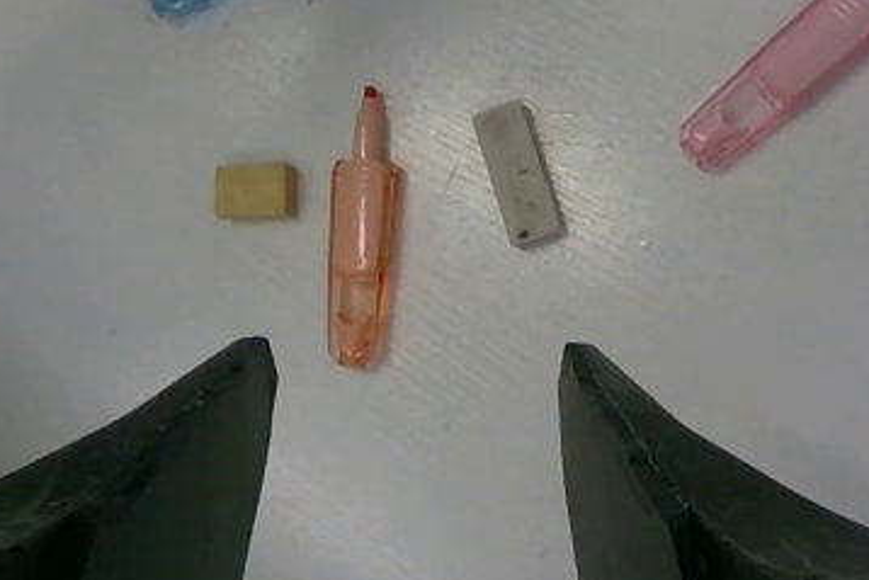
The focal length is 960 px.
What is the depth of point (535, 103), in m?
0.376
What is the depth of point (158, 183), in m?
0.421
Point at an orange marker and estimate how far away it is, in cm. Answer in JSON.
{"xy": [360, 248], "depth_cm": 37.9}
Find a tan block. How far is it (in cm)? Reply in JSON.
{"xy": [258, 190], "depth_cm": 39.5}
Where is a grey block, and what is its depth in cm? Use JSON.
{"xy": [518, 173], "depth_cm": 36.7}
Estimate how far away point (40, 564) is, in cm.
6.8
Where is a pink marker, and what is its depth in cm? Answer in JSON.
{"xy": [804, 61], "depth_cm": 33.9}
